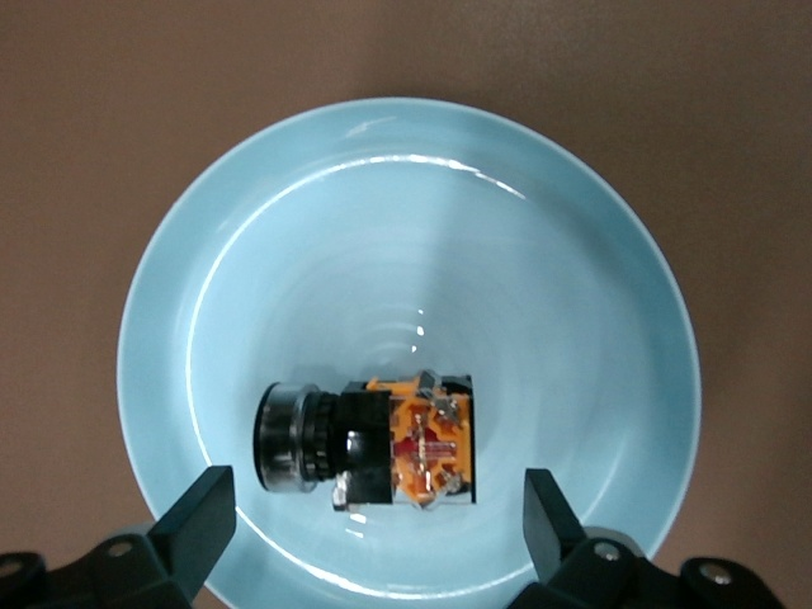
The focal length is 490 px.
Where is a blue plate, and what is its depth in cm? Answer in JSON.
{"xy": [378, 237], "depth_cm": 16.5}
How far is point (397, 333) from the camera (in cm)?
16.7
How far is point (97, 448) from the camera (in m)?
0.20
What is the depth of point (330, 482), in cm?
17.3
